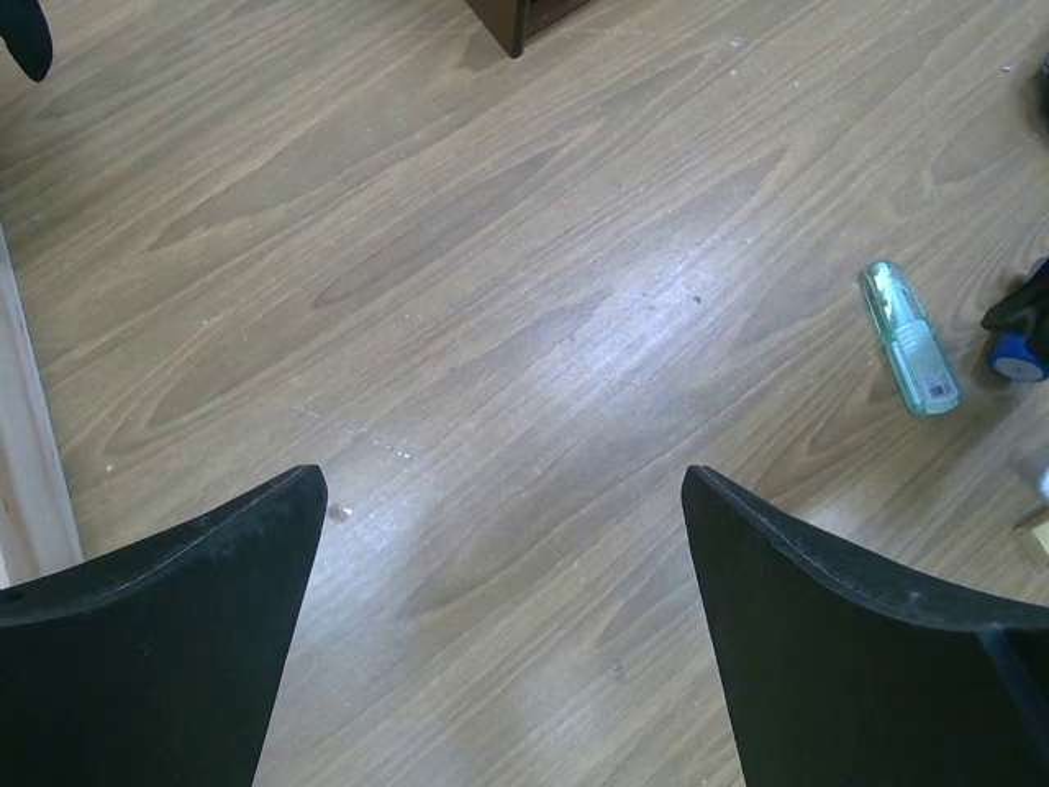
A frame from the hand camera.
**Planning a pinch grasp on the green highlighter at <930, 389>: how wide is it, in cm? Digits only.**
2.6

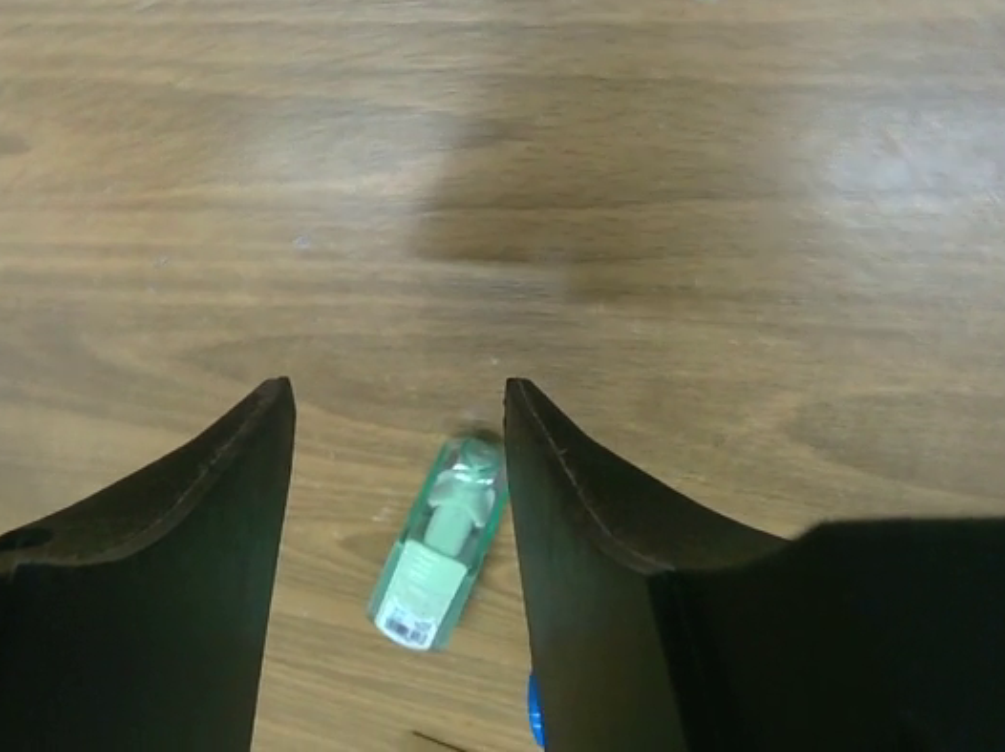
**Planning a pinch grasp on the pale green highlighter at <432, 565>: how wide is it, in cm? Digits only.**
2.3

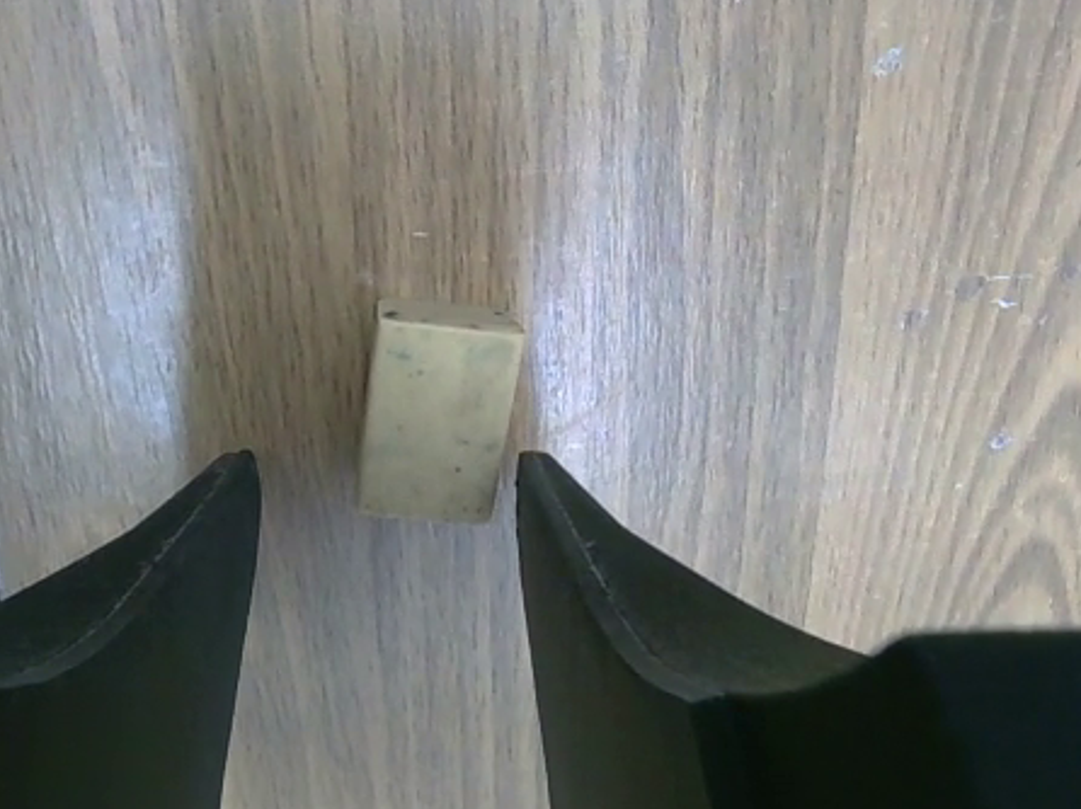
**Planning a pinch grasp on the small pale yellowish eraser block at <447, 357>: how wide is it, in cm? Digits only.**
2.2

